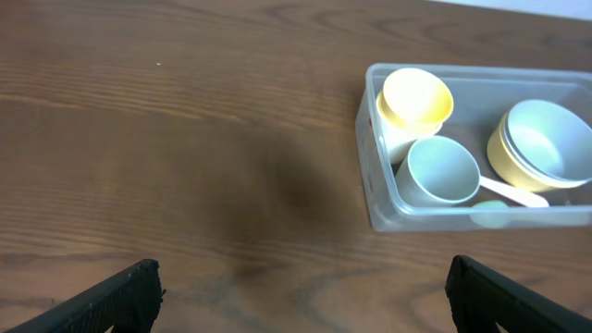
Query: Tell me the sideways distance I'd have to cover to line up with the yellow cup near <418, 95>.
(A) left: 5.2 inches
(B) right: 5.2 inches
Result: B
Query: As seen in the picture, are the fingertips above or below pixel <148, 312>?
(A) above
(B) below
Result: A
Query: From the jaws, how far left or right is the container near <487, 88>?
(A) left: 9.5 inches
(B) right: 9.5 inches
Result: B
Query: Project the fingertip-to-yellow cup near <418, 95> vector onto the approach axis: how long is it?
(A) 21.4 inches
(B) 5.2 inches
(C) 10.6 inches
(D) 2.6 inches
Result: C
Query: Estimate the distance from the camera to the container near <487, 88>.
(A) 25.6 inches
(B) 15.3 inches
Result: B
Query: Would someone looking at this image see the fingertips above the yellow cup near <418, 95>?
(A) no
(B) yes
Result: A
